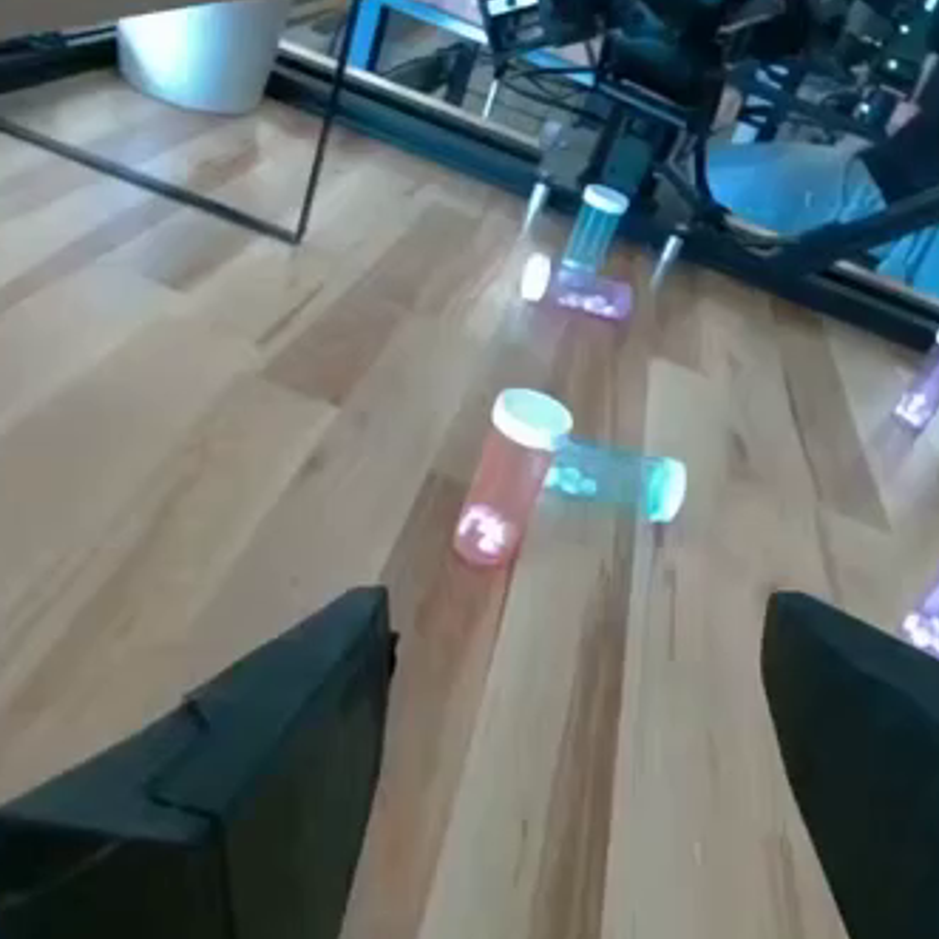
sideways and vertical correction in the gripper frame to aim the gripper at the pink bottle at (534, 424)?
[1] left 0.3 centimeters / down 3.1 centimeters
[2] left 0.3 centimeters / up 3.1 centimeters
[1] left 0.3 centimeters / down 3.1 centimeters

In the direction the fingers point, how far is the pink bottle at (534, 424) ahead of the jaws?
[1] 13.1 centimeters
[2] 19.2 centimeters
[2] 19.2 centimeters

